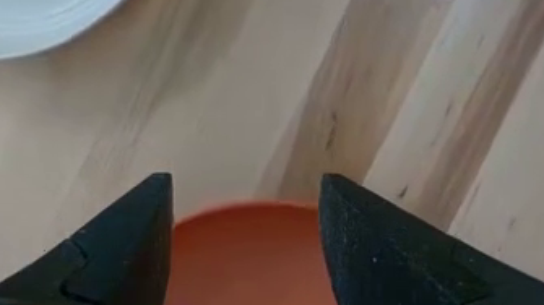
what is distance of point (310, 20) to the camera
[inches] Just the number.
10.5

What's the camera depth reading for point (122, 236) in inches? Just the number.
2.9

Roughly how far is point (341, 36) from point (362, 20) in the actual scene in inches? Just the number.
0.5

